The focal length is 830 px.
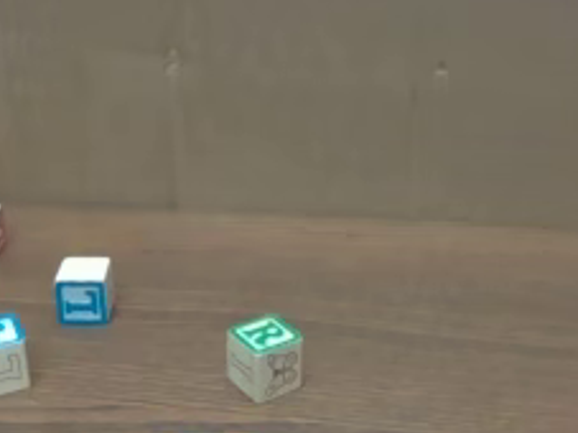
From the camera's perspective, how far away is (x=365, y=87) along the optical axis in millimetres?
594

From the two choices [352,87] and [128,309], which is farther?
[352,87]

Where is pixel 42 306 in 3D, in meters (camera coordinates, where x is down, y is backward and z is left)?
(0.057, -0.505, 0.155)

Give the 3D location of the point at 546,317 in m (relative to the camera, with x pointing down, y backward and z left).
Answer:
(0.060, -0.502, -0.151)

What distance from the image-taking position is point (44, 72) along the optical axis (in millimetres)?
618

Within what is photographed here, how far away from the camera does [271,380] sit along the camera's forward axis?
0.42 meters

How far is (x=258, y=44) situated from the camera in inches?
23.24

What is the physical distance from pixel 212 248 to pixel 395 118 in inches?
6.30

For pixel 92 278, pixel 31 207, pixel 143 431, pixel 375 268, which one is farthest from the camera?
pixel 31 207

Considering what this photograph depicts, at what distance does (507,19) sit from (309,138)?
0.16 meters

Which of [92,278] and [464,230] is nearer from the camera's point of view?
[92,278]

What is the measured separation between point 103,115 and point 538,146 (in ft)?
1.04

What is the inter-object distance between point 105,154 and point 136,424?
29.1 centimetres

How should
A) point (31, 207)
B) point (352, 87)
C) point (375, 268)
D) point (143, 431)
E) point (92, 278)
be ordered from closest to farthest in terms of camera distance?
1. point (143, 431)
2. point (92, 278)
3. point (375, 268)
4. point (352, 87)
5. point (31, 207)

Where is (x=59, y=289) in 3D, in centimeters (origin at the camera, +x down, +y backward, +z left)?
(4.3, -47.5, 13.5)

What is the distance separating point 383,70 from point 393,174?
0.08 m

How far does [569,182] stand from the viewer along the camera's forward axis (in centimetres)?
60.6

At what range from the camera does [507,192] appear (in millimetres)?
614

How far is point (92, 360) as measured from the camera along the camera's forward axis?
0.45 metres

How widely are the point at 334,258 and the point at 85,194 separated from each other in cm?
21.7

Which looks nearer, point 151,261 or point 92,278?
point 92,278

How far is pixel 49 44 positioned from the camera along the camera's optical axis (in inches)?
23.96

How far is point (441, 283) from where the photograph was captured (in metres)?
0.54
